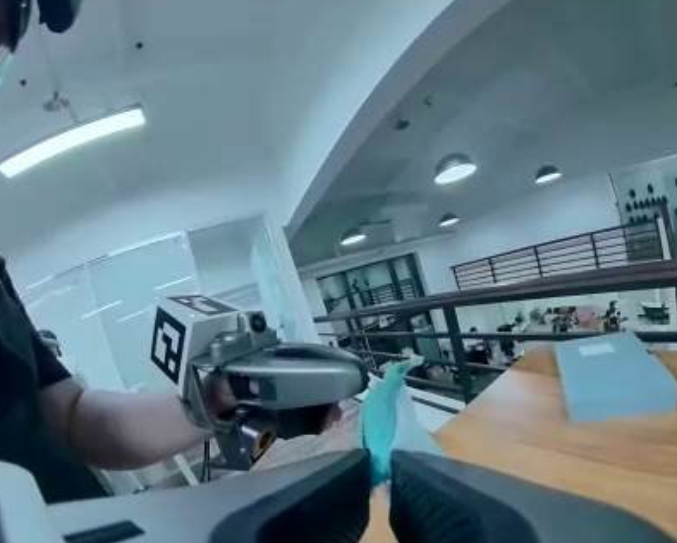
Need to know the nearer one: the spot at pixel (176, 220) or the spot at pixel (449, 492).
the spot at pixel (449, 492)
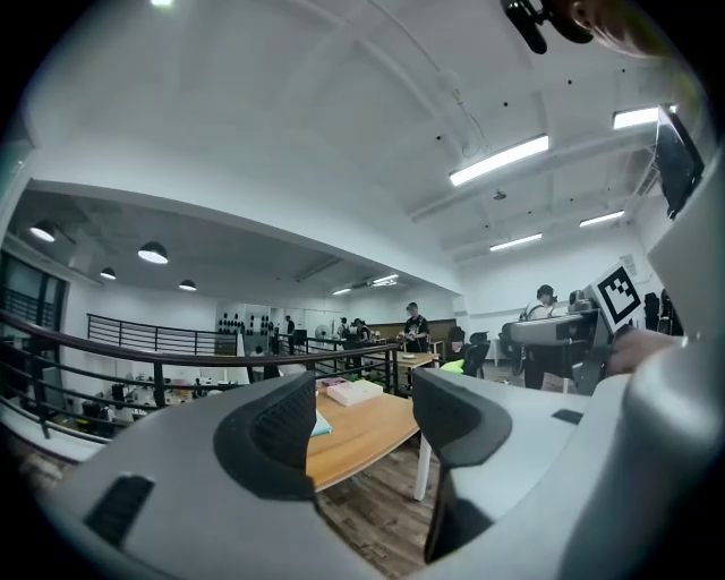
Need to know the nearer one: the spot at pixel (503, 172) or the spot at pixel (467, 205).
the spot at pixel (503, 172)
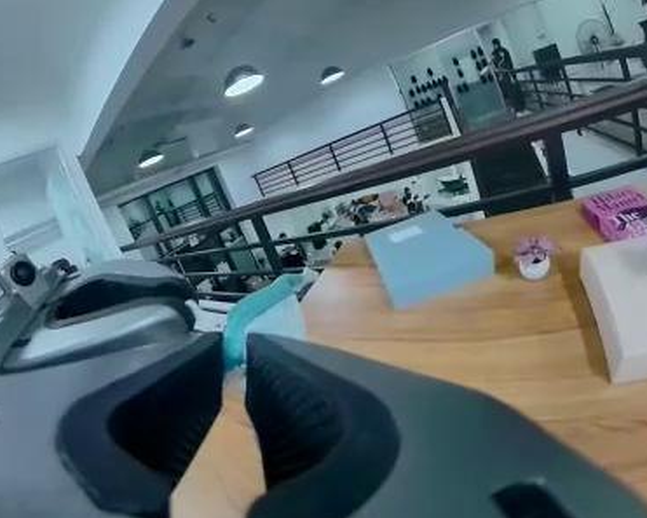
Need to know the nearer one: the spot at pixel (360, 241) or the spot at pixel (14, 269).
the spot at pixel (14, 269)
